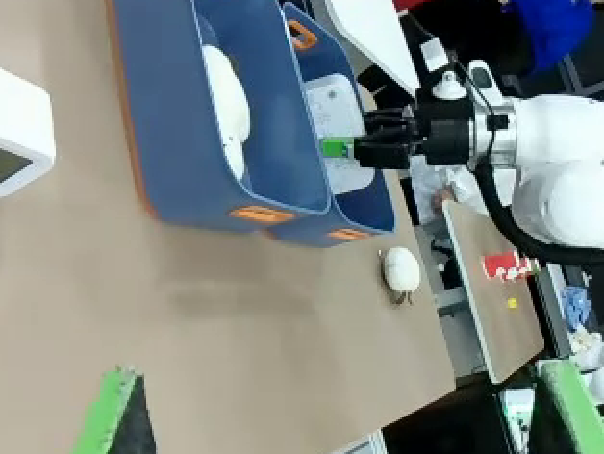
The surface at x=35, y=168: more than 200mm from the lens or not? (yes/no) Yes.
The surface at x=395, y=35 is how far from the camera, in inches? 71.0in.
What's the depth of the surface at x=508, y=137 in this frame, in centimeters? 75.2cm.
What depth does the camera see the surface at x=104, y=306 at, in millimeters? 509mm.
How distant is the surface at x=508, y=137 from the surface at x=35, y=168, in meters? 0.527m.
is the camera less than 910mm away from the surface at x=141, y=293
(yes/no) Yes.
